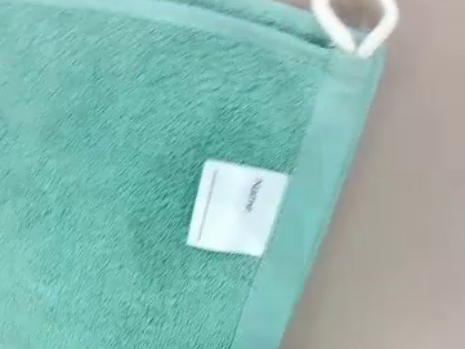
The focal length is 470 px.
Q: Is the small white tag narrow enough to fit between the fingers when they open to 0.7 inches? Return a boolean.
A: False
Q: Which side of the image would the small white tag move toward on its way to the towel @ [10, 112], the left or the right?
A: Left.
